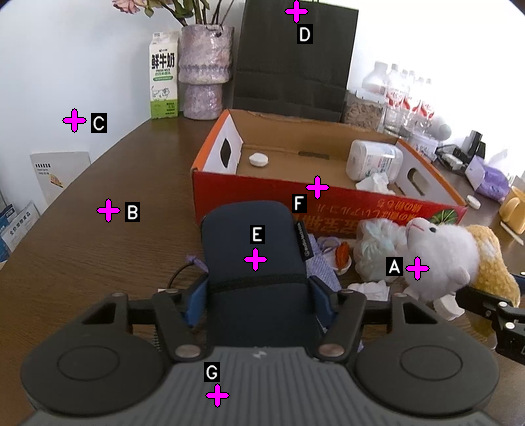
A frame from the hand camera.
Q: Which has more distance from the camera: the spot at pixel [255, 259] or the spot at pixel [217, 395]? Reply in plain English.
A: It's the spot at pixel [255, 259].
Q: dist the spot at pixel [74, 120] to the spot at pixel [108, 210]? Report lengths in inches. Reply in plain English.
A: The distance is about 28.1 in.
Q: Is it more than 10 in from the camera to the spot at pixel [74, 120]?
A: Yes
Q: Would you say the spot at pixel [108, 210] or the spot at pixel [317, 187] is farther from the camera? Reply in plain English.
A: The more distant is the spot at pixel [108, 210].
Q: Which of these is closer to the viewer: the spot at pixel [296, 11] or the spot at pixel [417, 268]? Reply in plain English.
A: The spot at pixel [417, 268] is closer to the camera.
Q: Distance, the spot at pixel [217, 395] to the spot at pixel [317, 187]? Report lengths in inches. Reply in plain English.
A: That's roughly 7.7 in.
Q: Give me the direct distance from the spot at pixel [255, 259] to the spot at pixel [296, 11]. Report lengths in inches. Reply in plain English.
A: It's about 21.4 in.
